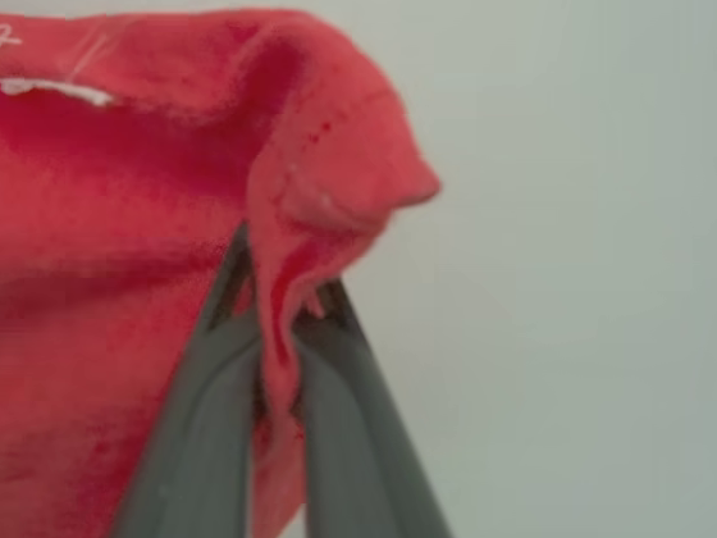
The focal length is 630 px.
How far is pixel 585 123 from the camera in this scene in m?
0.25

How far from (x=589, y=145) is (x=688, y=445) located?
0.13 metres

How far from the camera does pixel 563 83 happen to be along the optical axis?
249mm

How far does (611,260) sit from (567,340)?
1.42 inches

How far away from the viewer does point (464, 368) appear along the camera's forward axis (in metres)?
0.28

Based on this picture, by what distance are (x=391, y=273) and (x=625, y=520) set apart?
0.16m

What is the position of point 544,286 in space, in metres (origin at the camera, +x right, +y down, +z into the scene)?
(0.072, 0.006, 0.262)

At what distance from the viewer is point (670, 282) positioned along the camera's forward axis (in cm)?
26.2

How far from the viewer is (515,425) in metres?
0.29

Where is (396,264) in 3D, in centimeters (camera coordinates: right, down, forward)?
(1.5, -0.2, 26.8)

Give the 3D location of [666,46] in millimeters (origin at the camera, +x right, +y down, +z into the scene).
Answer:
(117, -85, 250)

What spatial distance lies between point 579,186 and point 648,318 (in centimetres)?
5.9

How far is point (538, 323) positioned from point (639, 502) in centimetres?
10.5

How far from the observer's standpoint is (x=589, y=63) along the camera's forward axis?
0.815 feet

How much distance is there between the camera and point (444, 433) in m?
0.30

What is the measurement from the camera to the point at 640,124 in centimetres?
25.8

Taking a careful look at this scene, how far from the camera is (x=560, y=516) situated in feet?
1.02

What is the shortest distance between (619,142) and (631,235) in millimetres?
36
